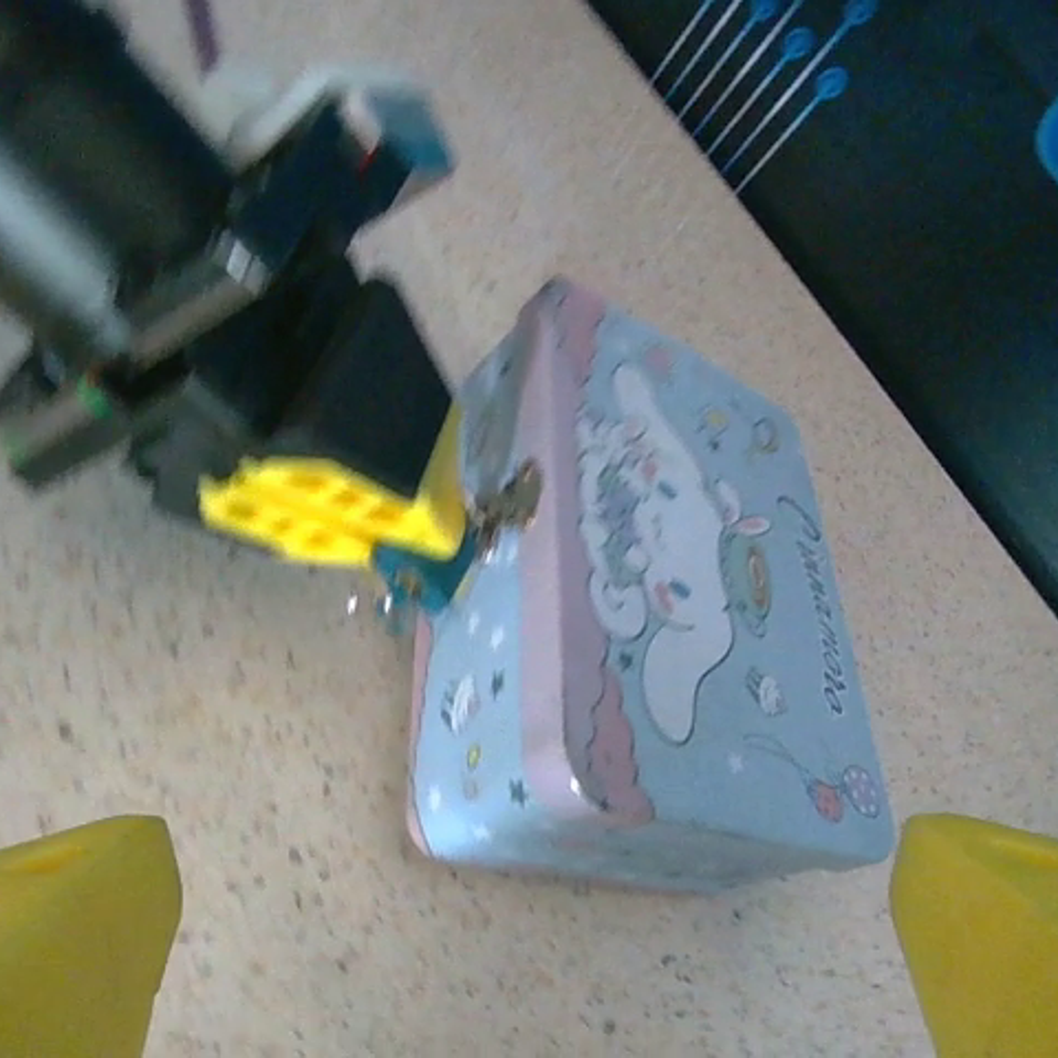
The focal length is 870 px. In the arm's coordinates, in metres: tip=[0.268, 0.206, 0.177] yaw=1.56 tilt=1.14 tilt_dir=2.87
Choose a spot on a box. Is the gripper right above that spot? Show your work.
Box: pixel (671, 640)
Where the gripper would land: (198, 1016)
Gap right in the picture ~ 0.091 m
Gap up in the picture ~ 0.090 m
Picture right, in the arm's axes = (cos(yaw), sin(yaw)) = (cos(1.56), sin(1.56)) = (0.011, 1.000)
Picture up, in the arm's axes = (-sin(yaw), cos(yaw)) = (-1.000, 0.011)
Move = gap right * picture right + gap up * picture up = 0.091 * (0.011, 1.000) + 0.090 * (-1.000, 0.011) = (-0.089, 0.092) m
Target = tip + move = (0.268, 0.206) + (-0.089, 0.092) = (0.179, 0.298) m
Length of the move = sqrt((-0.089)**2 + 0.092**2) = 0.128 m
Lined up (within 0.02 m)? 0.128 >= 0.02, so no
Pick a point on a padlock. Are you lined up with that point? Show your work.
Padlock: pixel (437, 574)
Where the gripper would land: (198, 1016)
Gap right in the picture ~ 0.029 m
Gap up in the picture ~ 0.103 m
Picture right, in the arm's axes = (cos(yaw), sin(yaw)) = (cos(1.56), sin(1.56)) = (0.011, 1.000)
Picture up, in the arm's axes = (-sin(yaw), cos(yaw)) = (-1.000, 0.011)
Move = gap right * picture right + gap up * picture up = 0.029 * (0.011, 1.000) + 0.103 * (-1.000, 0.011) = (-0.103, 0.030) m
Target = tip + move = (0.268, 0.206) + (-0.103, 0.030) = (0.165, 0.236) m
Length of the move = sqrt((-0.103)**2 + 0.030**2) = 0.107 m
Lined up (within 0.02 m)? 0.107 >= 0.02, so no
